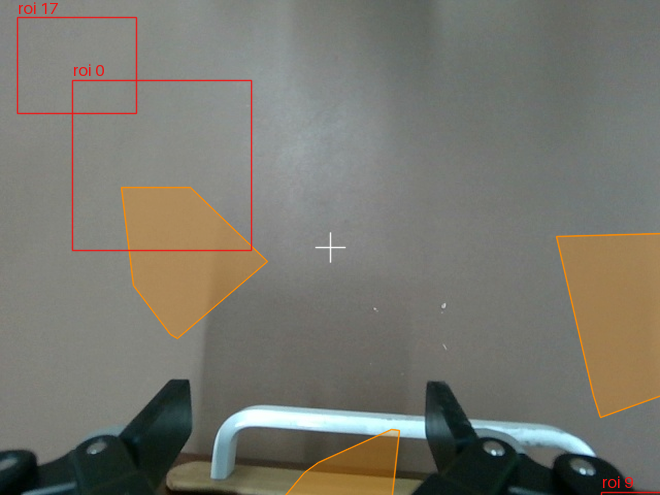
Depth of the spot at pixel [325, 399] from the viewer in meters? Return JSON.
{"estimate_m": 0.323}

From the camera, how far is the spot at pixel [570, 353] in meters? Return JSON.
{"estimate_m": 0.312}

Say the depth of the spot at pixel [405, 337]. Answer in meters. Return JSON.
{"estimate_m": 0.323}

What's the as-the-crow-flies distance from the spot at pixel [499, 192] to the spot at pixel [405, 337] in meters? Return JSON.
{"estimate_m": 0.143}

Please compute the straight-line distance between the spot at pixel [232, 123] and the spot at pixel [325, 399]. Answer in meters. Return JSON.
{"estimate_m": 0.251}

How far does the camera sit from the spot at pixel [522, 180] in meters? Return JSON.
{"estimate_m": 0.329}

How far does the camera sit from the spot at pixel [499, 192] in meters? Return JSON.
{"estimate_m": 0.329}

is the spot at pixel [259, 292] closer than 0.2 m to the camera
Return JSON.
{"estimate": false}

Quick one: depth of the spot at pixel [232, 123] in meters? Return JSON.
{"estimate_m": 0.355}

